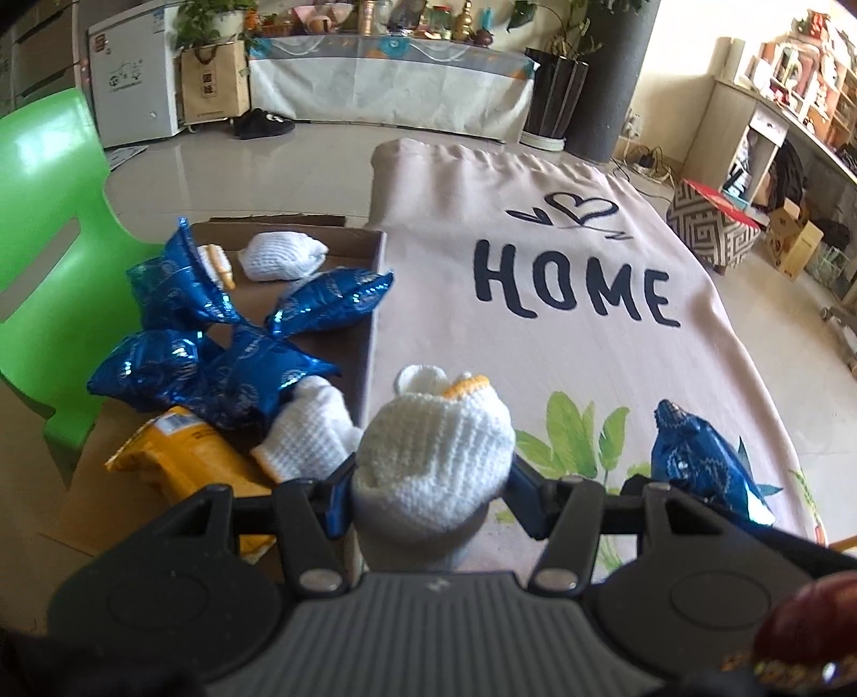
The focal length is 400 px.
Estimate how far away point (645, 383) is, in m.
0.354
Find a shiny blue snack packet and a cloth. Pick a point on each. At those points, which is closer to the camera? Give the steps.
Shiny blue snack packet: pixel (340, 296), depth: about 27.5 cm
Cloth: pixel (435, 451), depth: about 11.0 cm
Compare the depths: 11.0 < 27.5
Closer to the camera: cloth
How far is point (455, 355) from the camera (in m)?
0.341
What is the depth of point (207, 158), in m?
1.176
